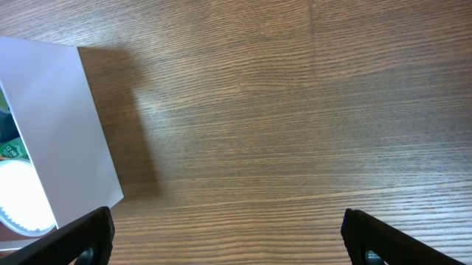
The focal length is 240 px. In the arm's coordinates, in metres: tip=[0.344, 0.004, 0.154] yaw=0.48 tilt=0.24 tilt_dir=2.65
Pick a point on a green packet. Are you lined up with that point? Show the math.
Green packet: pixel (12, 148)
Going straight down, the gripper lands at: (256, 129)
Error right in the picture ≈ -0.217 m
Error up in the picture ≈ -0.010 m
Picture right, in the arm's axes = (cos(yaw), sin(yaw)) = (cos(0.48), sin(0.48)) = (0.887, 0.462)
Picture up, in the arm's axes = (-sin(yaw), cos(yaw)) = (-0.462, 0.887)
Move = error right · picture right + error up · picture up = -0.217 · (0.887, 0.462) + (-0.010) · (-0.462, 0.887) = (-0.188, -0.109) m
Goal = tip + move = (0.344, 0.004) + (-0.188, -0.109) = (0.156, -0.105) m
Length of the move = √((-0.188)² + (-0.109)²) = 0.217 m
Lined up (within 0.02 m)? 0.217 ≥ 0.02, so no
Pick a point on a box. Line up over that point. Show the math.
Box: pixel (43, 79)
Going straight down, the gripper lands at: (256, 129)
Error right in the picture ≈ -0.195 m
Error up in the picture ≈ 0.052 m
Picture right, in the arm's axes = (cos(yaw), sin(yaw)) = (cos(0.48), sin(0.48)) = (0.887, 0.462)
Picture up, in the arm's axes = (-sin(yaw), cos(yaw)) = (-0.462, 0.887)
Move = error right · picture right + error up · picture up = -0.195 · (0.887, 0.462) + 0.052 · (-0.462, 0.887) = (-0.197, -0.044) m
Goal = tip + move = (0.344, 0.004) + (-0.197, -0.044) = (0.147, -0.040) m
Length of the move = √((-0.197)² + (-0.044)²) = 0.202 m
Already lined up (within 0.02 m)? 0.202 ≥ 0.02, so no
